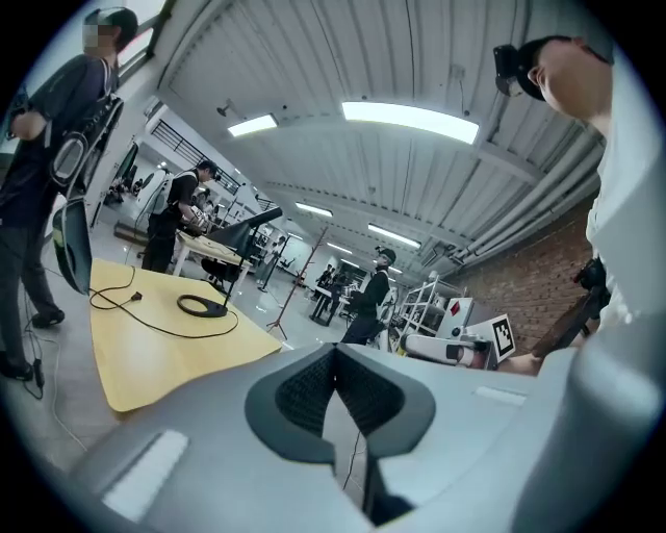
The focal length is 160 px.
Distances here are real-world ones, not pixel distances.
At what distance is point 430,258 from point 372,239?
6.627 ft

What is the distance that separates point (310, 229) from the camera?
5.077 meters

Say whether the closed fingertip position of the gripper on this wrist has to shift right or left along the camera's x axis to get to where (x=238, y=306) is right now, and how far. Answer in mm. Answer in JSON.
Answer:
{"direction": "left", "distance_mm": 1538}

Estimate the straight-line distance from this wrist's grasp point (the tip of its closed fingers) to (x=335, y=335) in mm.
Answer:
3549

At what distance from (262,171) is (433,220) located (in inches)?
171.74

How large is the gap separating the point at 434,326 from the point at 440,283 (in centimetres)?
133.3

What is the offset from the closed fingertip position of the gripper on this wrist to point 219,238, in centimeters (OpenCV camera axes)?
(-41.9, -15.2, 38.9)

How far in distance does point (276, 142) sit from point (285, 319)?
11.198 feet

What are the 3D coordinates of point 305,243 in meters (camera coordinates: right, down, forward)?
(-0.934, -0.813, 5.518)

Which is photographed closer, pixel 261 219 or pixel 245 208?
pixel 261 219

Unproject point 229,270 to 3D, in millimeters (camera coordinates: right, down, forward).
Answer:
(-1476, 63, 2041)

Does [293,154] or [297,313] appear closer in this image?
[293,154]

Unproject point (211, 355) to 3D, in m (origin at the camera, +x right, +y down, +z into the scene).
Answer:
(-0.334, 0.251, 0.340)

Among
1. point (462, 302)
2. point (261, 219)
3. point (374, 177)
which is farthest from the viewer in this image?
point (374, 177)

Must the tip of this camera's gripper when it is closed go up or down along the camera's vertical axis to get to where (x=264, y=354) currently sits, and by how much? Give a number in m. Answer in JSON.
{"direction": "down", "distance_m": 0.266}

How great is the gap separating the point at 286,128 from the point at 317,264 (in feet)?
13.702

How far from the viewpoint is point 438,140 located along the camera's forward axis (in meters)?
1.169

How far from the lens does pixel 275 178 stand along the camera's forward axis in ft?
12.894

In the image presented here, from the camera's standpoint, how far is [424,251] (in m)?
4.012

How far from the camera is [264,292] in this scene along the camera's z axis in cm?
390.1

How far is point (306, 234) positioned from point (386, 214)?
2967 millimetres

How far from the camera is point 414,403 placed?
0.052m

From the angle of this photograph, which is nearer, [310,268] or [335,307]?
[335,307]

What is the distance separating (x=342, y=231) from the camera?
5.151m

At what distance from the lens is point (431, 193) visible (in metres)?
2.048

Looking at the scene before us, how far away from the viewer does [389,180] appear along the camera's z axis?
2277 mm

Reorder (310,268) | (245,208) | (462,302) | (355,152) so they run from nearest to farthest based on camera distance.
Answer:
1. (462,302)
2. (355,152)
3. (245,208)
4. (310,268)
